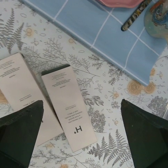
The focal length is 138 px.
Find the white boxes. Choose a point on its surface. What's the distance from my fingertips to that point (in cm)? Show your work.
Where the fingertips would meet: pixel (82, 103), depth ≈ 14.9 cm
White boxes: pixel (17, 87), depth ≈ 22.9 cm
Ahead = object depth - fingertip depth = 22.9 - 14.9 = 8.0 cm
Right of the fingertips ≈ -11.0 cm
Down from the fingertips ≈ -1.6 cm
Distance = √(ahead² + right² + down²) = √(8.0² + (-11.0)² + (-1.6)²) = 13.7 cm
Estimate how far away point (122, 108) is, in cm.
14.4
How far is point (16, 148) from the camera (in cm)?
8.9
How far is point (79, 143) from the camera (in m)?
0.275
